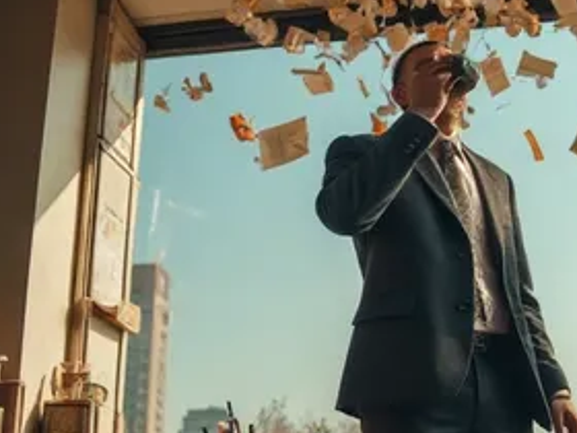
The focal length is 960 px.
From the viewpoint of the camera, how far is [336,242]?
11.6 ft

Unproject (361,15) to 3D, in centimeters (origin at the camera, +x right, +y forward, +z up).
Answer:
(17, 225, 47)

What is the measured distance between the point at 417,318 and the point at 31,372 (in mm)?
1991

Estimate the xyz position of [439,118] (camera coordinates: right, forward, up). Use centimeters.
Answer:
(30, 186, 19)

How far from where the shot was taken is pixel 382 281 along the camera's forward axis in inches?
67.4

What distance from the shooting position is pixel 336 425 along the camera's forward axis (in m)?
3.35

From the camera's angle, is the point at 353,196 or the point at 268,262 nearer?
the point at 353,196

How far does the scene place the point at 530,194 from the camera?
338 centimetres

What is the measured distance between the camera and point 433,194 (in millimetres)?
1772

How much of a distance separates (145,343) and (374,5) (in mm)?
1993

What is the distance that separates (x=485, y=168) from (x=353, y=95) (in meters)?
1.74

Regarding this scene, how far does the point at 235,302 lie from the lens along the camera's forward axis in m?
3.63

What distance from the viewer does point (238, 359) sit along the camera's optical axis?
3566 millimetres

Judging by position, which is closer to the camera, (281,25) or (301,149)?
(301,149)

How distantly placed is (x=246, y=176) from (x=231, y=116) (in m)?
0.31

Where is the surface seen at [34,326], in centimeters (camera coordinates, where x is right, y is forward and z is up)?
(-81, 332, -36)

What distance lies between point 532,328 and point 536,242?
1.53m

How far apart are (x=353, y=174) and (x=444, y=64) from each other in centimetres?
28

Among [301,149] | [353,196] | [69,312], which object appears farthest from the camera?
[69,312]

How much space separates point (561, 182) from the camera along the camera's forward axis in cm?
336

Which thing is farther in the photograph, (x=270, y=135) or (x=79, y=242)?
(x=79, y=242)

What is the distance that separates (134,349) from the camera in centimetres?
380

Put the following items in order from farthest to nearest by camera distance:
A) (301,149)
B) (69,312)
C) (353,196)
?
1. (69,312)
2. (301,149)
3. (353,196)
